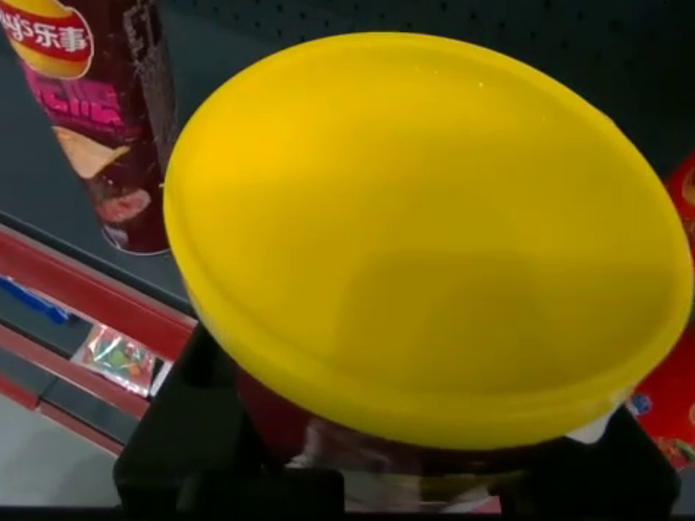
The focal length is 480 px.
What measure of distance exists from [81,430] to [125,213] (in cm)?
98.5

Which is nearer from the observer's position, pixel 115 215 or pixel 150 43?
pixel 150 43

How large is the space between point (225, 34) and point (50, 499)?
1107 millimetres

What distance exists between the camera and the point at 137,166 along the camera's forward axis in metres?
0.255

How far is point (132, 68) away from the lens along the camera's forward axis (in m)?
0.209

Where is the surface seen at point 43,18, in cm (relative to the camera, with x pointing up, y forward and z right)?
(9.3, 17.8, -11.6)

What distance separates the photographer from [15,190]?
13.40 inches

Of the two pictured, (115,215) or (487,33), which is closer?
(115,215)

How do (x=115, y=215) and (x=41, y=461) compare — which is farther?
(x=41, y=461)

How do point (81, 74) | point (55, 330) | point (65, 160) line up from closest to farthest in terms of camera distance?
point (81, 74)
point (65, 160)
point (55, 330)

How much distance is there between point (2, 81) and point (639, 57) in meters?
0.524

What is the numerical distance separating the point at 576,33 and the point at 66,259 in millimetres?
409

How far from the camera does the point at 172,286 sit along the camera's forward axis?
12.16 inches

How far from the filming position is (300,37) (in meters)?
0.464

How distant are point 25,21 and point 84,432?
1.096m

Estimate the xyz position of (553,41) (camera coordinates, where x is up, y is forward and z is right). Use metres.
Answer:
(0.174, 0.388, 0.163)

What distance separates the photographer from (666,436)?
0.253 metres

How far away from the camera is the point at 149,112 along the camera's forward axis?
0.233 metres

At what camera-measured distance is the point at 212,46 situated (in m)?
0.463

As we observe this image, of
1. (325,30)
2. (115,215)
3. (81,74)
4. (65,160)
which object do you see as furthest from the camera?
(325,30)

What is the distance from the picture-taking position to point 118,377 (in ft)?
2.229

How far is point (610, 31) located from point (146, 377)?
0.673 m

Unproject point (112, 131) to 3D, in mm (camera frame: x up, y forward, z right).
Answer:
(63, 230, -116)
